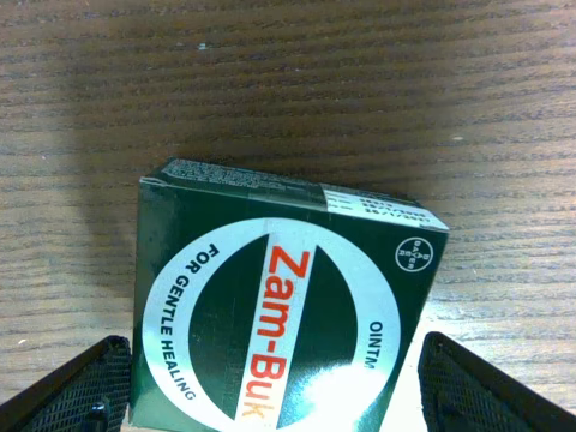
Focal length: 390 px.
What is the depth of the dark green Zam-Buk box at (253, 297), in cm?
8.2
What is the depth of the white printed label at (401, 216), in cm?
8.0
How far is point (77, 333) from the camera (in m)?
0.116
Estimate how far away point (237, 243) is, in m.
0.077
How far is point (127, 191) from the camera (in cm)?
10.2
